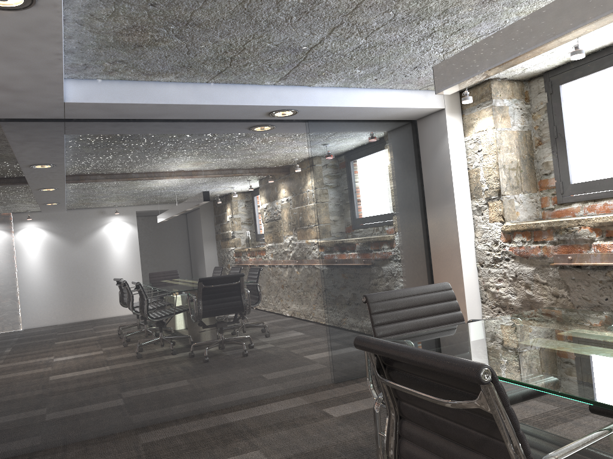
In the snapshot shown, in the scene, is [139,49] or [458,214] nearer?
[139,49]

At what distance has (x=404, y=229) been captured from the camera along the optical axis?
14.2 ft

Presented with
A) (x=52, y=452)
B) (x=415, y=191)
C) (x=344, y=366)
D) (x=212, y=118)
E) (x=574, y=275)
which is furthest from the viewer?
(x=415, y=191)

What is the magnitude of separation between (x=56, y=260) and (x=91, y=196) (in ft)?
1.48

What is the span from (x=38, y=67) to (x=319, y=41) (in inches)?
54.6

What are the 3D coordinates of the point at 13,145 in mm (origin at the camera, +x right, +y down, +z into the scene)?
(-1787, -513, 3238)

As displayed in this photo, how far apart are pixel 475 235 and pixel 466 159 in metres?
0.60

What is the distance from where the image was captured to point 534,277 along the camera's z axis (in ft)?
11.9

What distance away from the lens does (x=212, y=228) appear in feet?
12.2

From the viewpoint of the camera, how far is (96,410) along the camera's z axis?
3.34 metres

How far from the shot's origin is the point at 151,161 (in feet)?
11.7

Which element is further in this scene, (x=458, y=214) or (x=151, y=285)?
(x=458, y=214)

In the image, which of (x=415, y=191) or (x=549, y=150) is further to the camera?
(x=415, y=191)

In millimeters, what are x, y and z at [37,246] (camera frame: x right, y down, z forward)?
(-1651, 105, 3258)

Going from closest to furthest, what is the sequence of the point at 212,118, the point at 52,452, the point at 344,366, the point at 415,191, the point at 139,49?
the point at 139,49 → the point at 52,452 → the point at 212,118 → the point at 344,366 → the point at 415,191

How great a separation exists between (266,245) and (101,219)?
3.72 feet

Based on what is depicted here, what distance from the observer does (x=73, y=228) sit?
11.0 ft

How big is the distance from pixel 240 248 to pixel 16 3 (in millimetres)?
2229

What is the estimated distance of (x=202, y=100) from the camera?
10.9 ft

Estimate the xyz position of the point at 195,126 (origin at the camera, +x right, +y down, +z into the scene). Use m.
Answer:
(-0.78, -0.72, 3.71)

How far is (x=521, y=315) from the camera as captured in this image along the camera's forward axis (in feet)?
7.08

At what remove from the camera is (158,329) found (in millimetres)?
3523

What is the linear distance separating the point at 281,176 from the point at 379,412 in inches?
106
